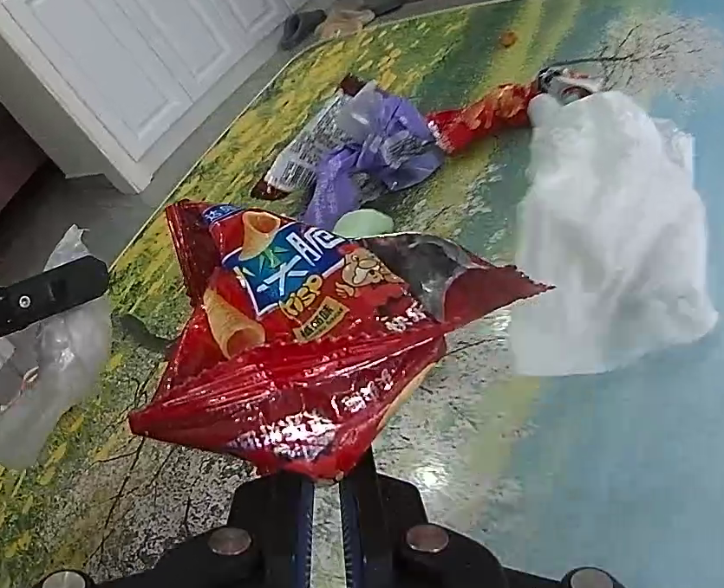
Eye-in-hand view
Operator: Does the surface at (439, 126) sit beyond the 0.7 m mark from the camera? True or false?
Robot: False
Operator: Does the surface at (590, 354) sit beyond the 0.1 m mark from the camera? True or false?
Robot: True
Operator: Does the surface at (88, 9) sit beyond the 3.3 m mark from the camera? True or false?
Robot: False
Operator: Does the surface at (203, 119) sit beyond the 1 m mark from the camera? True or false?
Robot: True
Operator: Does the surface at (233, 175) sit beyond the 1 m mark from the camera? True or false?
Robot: False
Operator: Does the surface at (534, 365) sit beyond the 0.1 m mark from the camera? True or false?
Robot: True
